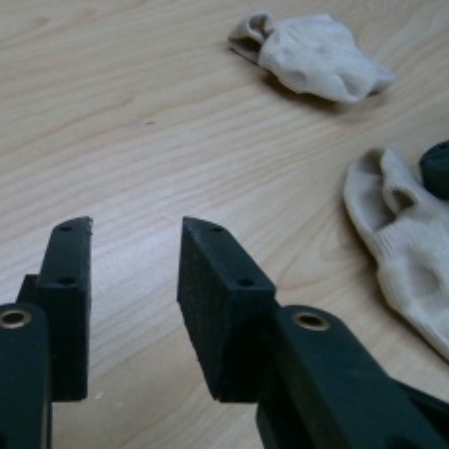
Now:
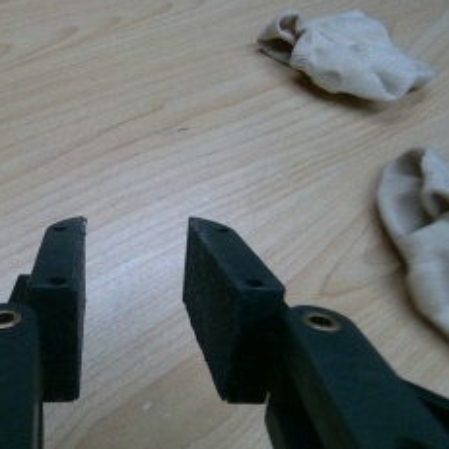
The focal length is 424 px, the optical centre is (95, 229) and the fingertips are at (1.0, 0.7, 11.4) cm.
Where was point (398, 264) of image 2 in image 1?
[365, 260]
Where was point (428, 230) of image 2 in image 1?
[394, 227]
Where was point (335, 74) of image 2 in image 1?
[300, 75]
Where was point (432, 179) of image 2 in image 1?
[391, 177]
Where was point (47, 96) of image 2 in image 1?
[15, 85]
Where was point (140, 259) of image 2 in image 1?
[100, 250]
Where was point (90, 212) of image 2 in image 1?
[52, 203]
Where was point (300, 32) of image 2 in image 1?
[268, 31]
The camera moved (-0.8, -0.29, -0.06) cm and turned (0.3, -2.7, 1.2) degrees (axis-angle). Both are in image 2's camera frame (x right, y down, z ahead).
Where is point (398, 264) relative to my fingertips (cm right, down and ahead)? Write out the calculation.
In image 1: (365, 260)
Lens distortion: too large to triangulate
Depth ≈ 18.5 cm
Right of the camera ≈ 13.4 cm
Down from the camera ≈ 1.5 cm
From the fingertips = (right, down, depth) - fingertips = (13.4, 1.5, 18.5) - (1.0, 0.7, 11.4) = (12.4, 0.8, 7.1) cm
Between the fingers? no
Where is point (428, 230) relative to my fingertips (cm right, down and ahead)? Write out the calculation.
In image 1: (394, 227)
Lens distortion: small
Corrected for the turn = (394, 227) rotated by (-0.3, 2.7, -1.2) degrees = (425, 222)
Parallax in y = 222 - 230 = -8 px, too small to triangulate
Depth ≈ 19.0 cm
Right of the camera ≈ 15.1 cm
Down from the camera ≈ 0.0 cm
From the fingertips = (right, down, depth) - fingertips = (15.1, 0.0, 19.0) - (1.0, 0.7, 11.4) = (14.1, -0.7, 7.6) cm
Between the fingers? no
